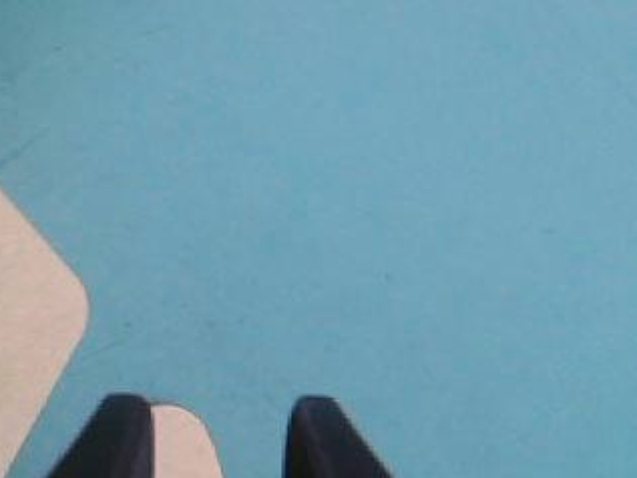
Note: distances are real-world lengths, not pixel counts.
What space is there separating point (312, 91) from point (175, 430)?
0.510 ft

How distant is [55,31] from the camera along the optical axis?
38.4 cm

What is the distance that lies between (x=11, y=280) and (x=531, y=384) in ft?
0.777

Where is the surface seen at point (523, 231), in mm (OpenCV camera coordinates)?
(93, -4, 471)

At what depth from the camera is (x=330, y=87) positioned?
436mm

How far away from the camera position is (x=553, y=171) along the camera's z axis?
0.483m

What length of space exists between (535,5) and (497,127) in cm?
6.7

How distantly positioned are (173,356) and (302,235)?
76 mm

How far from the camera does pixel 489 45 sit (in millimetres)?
475

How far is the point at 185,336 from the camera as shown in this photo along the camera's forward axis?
394mm

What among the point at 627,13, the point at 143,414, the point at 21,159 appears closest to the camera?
the point at 143,414

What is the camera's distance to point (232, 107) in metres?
0.414

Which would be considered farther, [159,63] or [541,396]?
[541,396]

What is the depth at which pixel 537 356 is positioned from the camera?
46.6 cm

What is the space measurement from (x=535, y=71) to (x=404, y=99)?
74mm

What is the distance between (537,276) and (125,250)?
195 millimetres

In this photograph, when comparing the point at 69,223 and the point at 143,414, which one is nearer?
the point at 143,414

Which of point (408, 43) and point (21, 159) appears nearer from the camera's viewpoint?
point (21, 159)

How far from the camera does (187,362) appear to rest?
1.290ft

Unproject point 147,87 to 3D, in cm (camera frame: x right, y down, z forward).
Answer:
(-6.9, -6.2, 39.8)

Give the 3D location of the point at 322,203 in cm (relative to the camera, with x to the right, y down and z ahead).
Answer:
(0.2, -1.5, 42.8)

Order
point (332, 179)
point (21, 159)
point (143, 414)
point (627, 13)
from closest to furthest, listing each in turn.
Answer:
1. point (143, 414)
2. point (21, 159)
3. point (332, 179)
4. point (627, 13)

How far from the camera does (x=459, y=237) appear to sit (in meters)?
0.456
